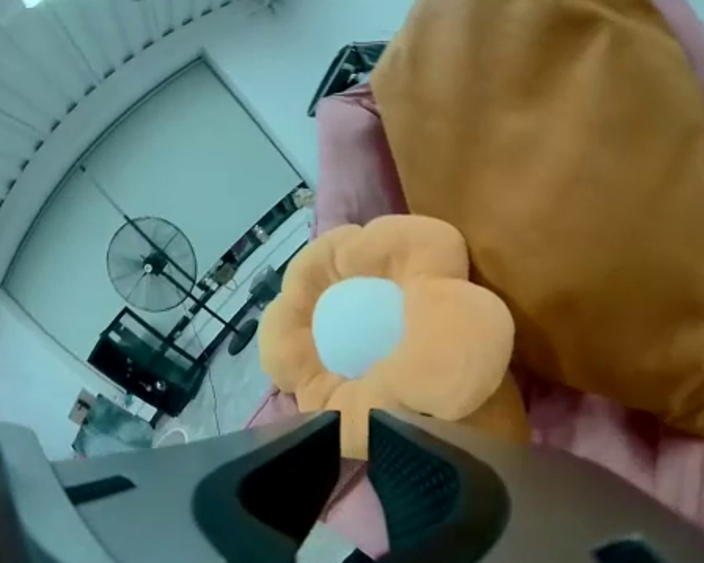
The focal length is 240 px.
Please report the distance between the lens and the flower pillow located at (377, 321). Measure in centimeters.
24.6 cm
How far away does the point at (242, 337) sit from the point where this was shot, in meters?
2.061 m
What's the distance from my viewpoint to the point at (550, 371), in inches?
7.5 in
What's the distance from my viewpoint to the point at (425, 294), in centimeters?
22.7 cm
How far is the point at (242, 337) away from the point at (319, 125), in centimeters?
206.7 cm
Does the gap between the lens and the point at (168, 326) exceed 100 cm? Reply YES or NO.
YES
